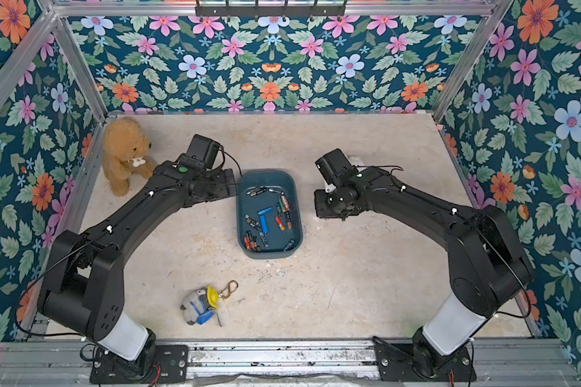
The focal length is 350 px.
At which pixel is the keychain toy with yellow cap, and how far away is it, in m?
(199, 307), 0.787 m
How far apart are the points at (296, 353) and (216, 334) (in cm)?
18.3
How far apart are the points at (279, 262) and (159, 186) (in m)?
0.45
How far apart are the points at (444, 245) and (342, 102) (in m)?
0.78
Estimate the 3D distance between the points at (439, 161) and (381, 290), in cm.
48.4
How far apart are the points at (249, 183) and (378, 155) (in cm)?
42.3
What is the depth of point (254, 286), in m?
0.87
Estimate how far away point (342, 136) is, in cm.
117.9
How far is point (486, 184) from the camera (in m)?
1.03
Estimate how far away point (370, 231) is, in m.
0.95
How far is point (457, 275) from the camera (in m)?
0.50
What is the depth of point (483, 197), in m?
1.04
